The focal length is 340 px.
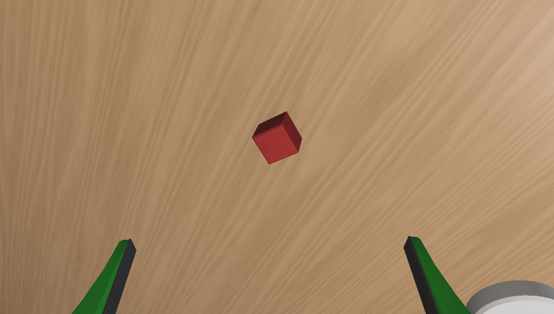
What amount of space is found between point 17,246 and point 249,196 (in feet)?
1.12

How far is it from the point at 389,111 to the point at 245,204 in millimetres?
163

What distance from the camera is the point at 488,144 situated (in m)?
0.26

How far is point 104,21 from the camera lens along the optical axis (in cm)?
26.8

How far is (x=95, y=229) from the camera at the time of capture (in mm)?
399

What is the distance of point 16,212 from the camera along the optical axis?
1.347 feet

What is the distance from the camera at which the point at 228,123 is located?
29.4 cm

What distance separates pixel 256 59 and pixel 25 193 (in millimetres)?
323

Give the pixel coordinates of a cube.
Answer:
(277, 138)

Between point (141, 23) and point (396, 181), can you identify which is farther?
point (396, 181)

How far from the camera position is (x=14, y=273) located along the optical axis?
1.577 ft

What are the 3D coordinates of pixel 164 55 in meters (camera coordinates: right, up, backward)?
(-0.090, 0.082, -0.273)

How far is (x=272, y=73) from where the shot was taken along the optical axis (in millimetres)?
265

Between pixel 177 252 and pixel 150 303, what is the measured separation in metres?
0.12

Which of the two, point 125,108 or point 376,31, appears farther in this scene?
point 125,108

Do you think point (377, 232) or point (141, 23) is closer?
point (141, 23)

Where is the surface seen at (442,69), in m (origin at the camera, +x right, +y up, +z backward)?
(0.117, 0.062, -0.240)

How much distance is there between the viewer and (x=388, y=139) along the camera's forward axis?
0.900ft
